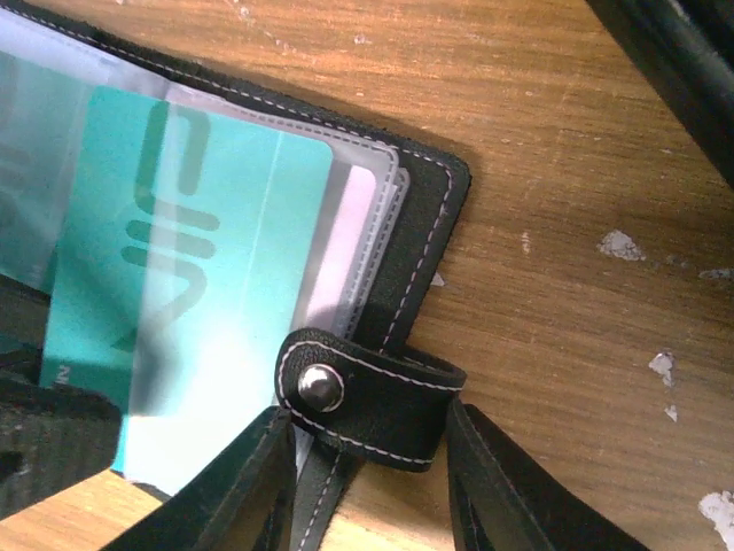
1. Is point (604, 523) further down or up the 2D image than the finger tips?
down
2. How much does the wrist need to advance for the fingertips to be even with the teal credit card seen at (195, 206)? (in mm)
approx. 21 millimetres
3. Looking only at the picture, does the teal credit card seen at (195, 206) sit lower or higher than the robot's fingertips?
higher
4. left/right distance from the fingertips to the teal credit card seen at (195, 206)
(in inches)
left: 1.5 inches
